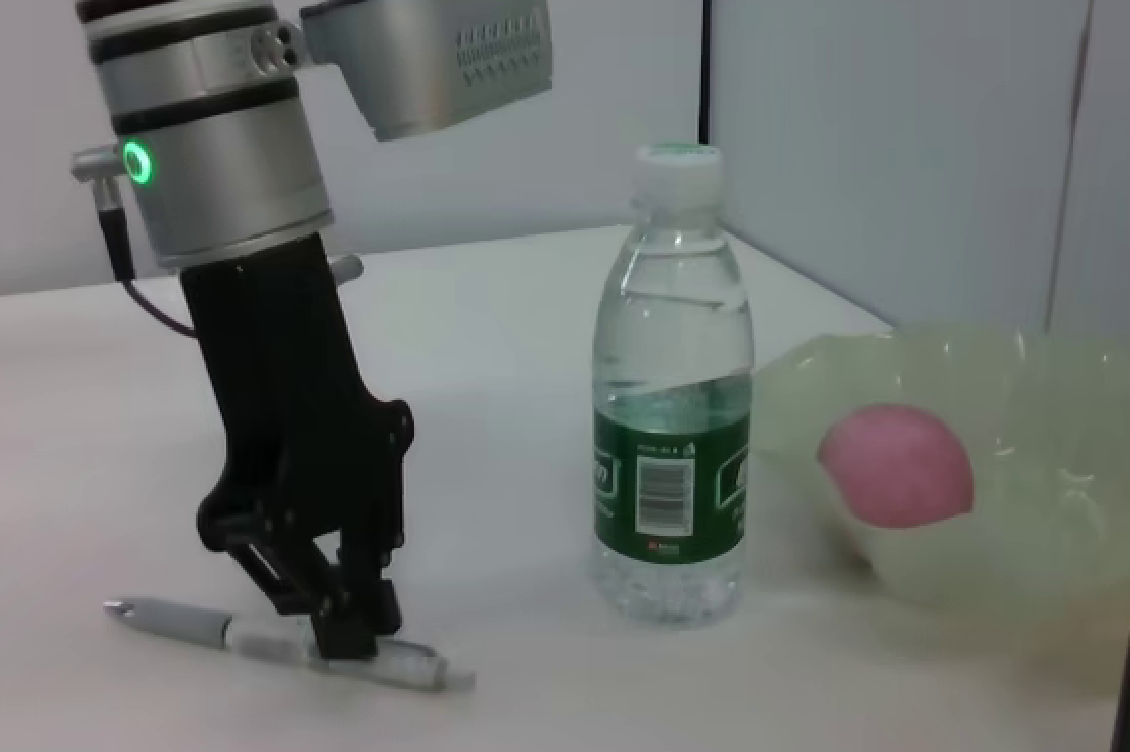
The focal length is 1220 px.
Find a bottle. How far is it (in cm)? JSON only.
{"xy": [672, 431], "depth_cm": 43.9}
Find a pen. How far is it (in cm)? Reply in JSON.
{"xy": [178, 617], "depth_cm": 45.9}
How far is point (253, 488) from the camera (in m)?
0.38
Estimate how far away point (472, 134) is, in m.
0.92
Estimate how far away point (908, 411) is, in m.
0.52
